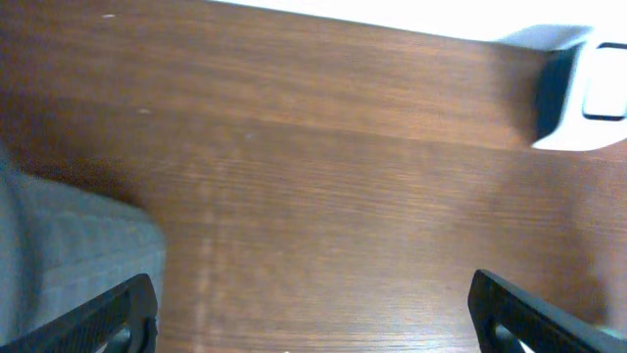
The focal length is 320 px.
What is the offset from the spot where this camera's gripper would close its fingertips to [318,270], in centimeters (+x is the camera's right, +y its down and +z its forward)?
(0.5, 7.8, 28.5)

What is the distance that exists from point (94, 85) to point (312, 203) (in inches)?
11.78

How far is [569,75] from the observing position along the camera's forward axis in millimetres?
403

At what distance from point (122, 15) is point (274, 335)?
43.4 centimetres

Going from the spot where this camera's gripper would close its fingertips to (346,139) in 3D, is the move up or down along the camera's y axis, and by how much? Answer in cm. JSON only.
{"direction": "up", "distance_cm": 8.1}

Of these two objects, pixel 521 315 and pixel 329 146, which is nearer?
pixel 521 315

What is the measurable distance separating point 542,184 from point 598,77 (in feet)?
0.459

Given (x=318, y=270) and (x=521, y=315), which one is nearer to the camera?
(x=521, y=315)

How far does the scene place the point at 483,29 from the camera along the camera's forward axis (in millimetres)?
420

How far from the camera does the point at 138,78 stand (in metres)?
0.387

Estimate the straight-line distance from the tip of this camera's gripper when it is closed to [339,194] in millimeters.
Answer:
300

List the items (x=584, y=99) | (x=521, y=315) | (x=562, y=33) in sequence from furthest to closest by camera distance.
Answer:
(x=562, y=33) → (x=584, y=99) → (x=521, y=315)

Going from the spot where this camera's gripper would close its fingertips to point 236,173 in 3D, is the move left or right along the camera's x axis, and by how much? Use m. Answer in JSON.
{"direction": "left", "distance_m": 0.094}

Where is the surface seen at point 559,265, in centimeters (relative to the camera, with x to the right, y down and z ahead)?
(32.0, 11.6, 41.2)

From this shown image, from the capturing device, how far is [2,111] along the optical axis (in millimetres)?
366

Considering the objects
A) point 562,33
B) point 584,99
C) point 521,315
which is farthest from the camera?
point 562,33

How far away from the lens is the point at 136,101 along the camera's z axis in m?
0.383

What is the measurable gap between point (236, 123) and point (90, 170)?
0.580 feet

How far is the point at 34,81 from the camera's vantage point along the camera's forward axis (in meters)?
0.374

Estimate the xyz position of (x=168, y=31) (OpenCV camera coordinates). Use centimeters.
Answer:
(-18.5, -18.3, 39.8)

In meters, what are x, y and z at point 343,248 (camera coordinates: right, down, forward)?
(0.034, 0.087, 0.386)

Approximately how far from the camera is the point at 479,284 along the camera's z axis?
0.090 m

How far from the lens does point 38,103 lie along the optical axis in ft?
1.219

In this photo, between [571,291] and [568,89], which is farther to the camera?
[571,291]

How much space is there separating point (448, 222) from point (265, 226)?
9.02 inches

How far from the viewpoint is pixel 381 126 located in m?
0.410

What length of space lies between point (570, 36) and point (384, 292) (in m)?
0.411
